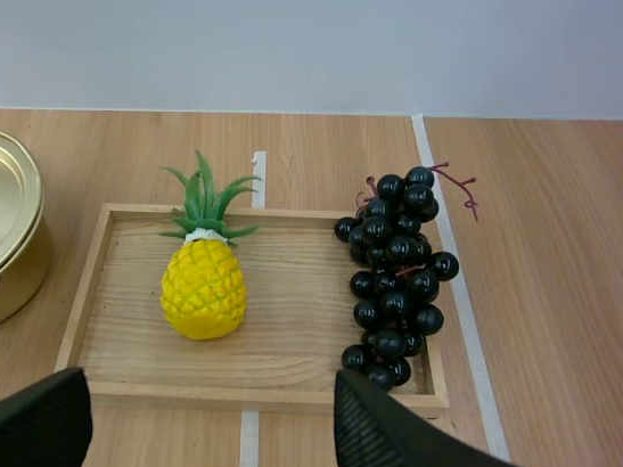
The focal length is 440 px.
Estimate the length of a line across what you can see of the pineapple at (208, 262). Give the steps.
True size: about 12.1 cm
Endpoints: (206, 339), (212, 175)
Apparent size = sqrt((212 - 206)^2 + (339 - 175)^2) = 164 px
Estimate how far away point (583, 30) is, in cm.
38.4
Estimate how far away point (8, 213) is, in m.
0.31
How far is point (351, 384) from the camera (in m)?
0.10
